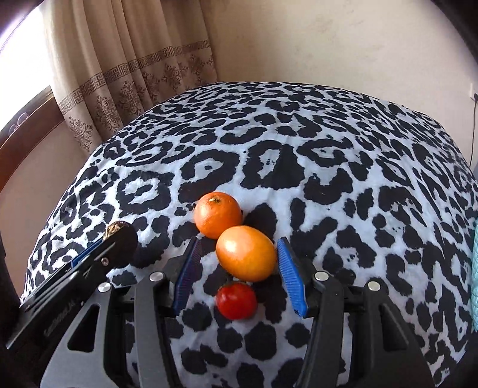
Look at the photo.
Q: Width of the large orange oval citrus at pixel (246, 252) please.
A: I'd say 4cm.
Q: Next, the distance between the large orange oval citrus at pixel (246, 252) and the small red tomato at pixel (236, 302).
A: Around 3cm, point to point.
